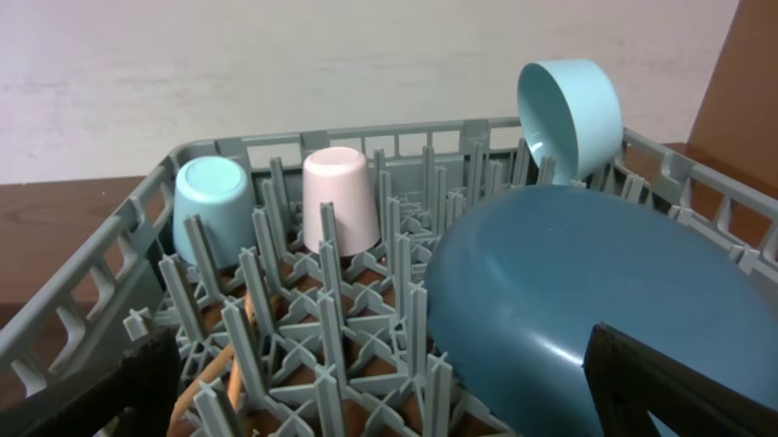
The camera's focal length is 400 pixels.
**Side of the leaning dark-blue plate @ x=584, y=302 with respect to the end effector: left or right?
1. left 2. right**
2

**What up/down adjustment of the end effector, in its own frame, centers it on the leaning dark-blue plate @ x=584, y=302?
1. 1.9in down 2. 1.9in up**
1

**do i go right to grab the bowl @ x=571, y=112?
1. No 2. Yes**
2

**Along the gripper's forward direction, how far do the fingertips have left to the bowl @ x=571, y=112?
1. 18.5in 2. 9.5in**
2

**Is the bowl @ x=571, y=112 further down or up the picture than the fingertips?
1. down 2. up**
2

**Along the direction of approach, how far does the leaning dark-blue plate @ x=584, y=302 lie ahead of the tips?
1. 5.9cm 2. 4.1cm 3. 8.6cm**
3

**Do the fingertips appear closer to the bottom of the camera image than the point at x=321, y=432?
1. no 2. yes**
1

